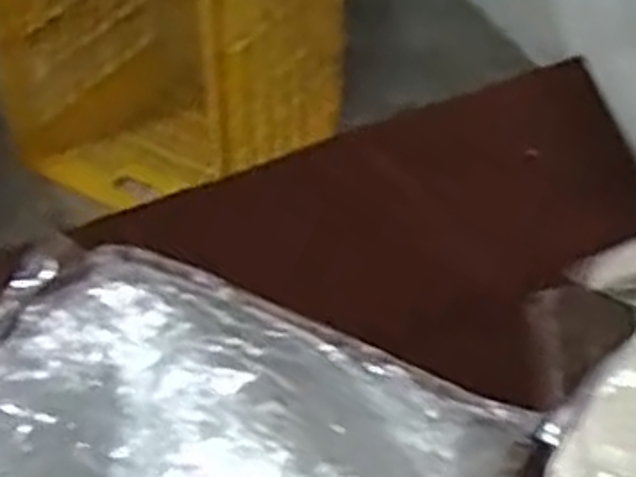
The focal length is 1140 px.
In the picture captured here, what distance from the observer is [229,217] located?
1007 millimetres

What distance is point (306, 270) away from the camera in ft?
3.423

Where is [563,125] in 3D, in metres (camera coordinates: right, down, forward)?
(0.224, -0.103, 1.026)

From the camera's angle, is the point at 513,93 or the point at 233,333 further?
the point at 513,93

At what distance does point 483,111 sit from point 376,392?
1.447 ft

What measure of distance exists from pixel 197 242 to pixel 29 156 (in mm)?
1152

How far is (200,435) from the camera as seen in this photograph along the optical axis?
709mm

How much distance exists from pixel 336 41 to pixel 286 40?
18.0cm

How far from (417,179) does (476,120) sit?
0.077 metres

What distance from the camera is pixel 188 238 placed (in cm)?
99.5

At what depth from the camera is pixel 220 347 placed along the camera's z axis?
2.440ft

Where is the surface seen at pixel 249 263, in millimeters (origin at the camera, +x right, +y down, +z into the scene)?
(-61, 22, 1023)

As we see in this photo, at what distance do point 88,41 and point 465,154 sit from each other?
1.230 m

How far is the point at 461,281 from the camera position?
1.064 meters

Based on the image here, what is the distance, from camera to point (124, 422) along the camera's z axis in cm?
74.8

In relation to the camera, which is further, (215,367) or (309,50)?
(309,50)

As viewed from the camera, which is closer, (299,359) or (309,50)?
(299,359)

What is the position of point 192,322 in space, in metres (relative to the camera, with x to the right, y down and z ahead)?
(-0.083, 0.056, 0.764)

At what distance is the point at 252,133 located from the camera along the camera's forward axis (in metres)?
1.871

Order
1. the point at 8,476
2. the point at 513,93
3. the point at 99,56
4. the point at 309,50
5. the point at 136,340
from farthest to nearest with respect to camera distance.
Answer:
the point at 99,56 → the point at 309,50 → the point at 513,93 → the point at 136,340 → the point at 8,476

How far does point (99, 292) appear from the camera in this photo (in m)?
0.801

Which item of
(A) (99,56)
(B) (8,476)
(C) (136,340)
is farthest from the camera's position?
(A) (99,56)

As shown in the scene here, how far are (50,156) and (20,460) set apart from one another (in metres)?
1.547
